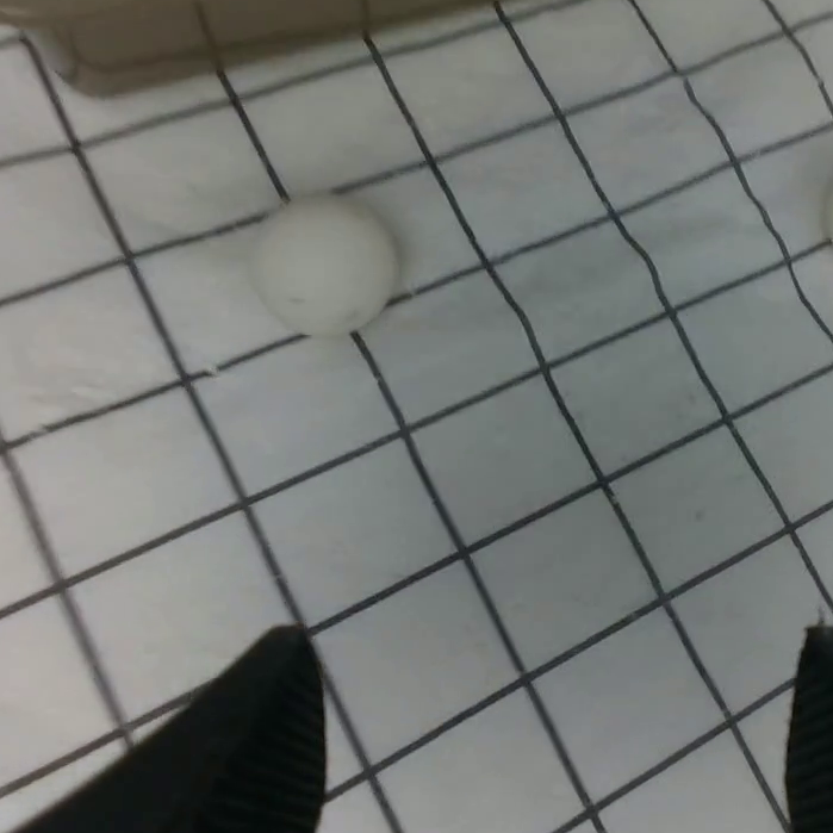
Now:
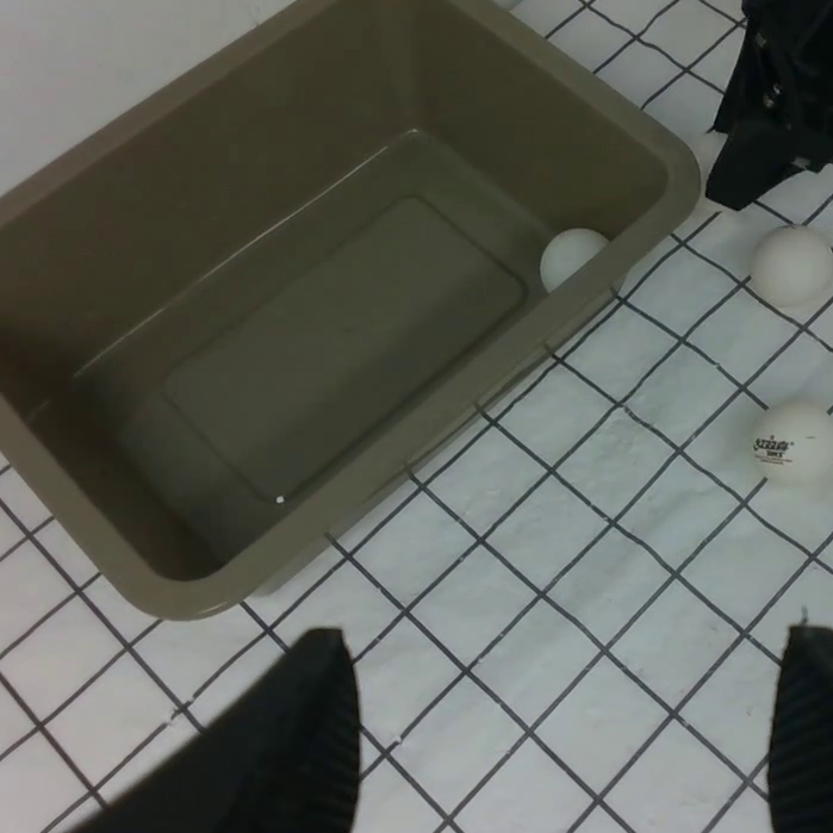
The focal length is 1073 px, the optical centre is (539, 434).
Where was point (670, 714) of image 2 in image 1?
[598, 481]
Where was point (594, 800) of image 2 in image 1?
[457, 551]
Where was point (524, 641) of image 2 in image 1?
[444, 315]
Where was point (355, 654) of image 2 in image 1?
[201, 235]
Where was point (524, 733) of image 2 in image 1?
[397, 430]
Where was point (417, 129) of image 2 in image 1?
out of view
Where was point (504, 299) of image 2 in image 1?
out of view
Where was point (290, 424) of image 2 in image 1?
out of view
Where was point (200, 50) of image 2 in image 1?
out of view
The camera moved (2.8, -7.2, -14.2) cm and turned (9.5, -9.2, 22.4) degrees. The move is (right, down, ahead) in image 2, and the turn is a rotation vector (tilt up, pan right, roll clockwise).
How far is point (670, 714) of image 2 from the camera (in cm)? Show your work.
In image 1: (598, 481)
Lens distortion: small
With the camera's turn undone = (598, 481) rotated by (-9.5, 9.2, -22.4) degrees = (822, 599)
Parallax in x = 822 - 670 = 152 px
Pixels from centre = 822 - 539 = 283 px
Depth = (focal length * move right - pixels from centre * move ahead) / parallax = (1073 * 2.8 - 283 * (-14.2)) / 152 = (3004.4 - (-4018.6)) / 152 = 7023 / 152 = 46.2 cm
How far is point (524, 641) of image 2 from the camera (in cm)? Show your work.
In image 1: (444, 315)
Lens distortion: small
With the camera's turn undone = (444, 315) rotated by (-9.5, 9.2, -22.4) degrees = (609, 501)
Parallax in y = 501 - 641 = -140 px
Pixels from centre = 501 - 434 = 67 px
Depth = (focal length * move down - pixels from centre * move ahead) / parallax = (1073 * (-7.2) - 67 * (-14.2)) / (-140) = (-7725.6 - (-951.4)) / (-140) = -6774.2 / (-140) = 48.4 cm
